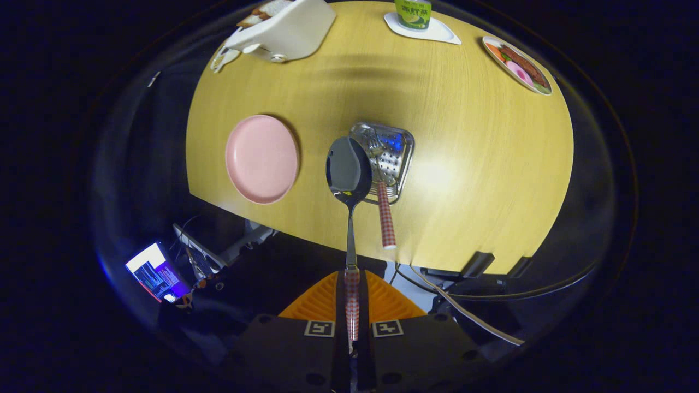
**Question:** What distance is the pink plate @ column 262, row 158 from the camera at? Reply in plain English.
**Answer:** Depth: 338 millimetres.

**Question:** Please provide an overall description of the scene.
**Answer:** A gripper with orange fingers holds a dark utensil with a red checkered handle above a light wooden table. On the table are a pink plate, a metal tray with another checkered-handled utensil, a white container, a green item on a white dish, and a plate with colourful contents. The surroundings are dark, with a lit screen visible at the lower left.

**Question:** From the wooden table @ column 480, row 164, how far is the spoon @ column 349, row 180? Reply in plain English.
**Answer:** Around 237 millimetres, point to point.

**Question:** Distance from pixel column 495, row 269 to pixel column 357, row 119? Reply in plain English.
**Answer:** Close to 480 millimetres.

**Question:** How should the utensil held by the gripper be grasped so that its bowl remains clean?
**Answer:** By its patterned handle.

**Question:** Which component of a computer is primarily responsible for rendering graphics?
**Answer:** The graphics processing unit (GPU).

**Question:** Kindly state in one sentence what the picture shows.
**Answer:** The picture shows a wide-angle view of a gripper holding a spoon-like utensil over a wooden table set with dishes and containers.

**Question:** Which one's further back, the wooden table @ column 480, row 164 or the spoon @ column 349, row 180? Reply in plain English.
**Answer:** The wooden table is more distant.

